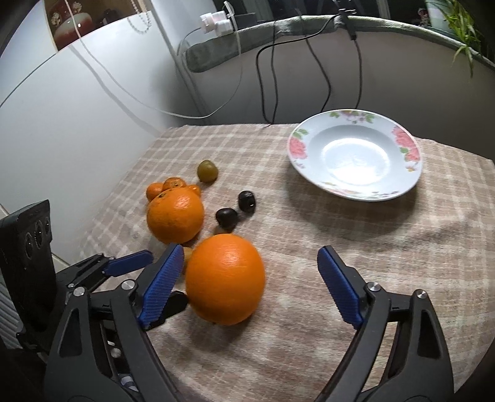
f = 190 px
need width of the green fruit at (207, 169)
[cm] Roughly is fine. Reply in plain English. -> The estimated width of the green fruit at (207, 169) is 3cm.
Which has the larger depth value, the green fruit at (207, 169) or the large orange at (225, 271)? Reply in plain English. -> In this photo, of the green fruit at (207, 169) and the large orange at (225, 271), the more distant one is the green fruit.
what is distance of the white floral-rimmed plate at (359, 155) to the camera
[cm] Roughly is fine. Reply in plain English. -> The depth of the white floral-rimmed plate at (359, 155) is 22cm.
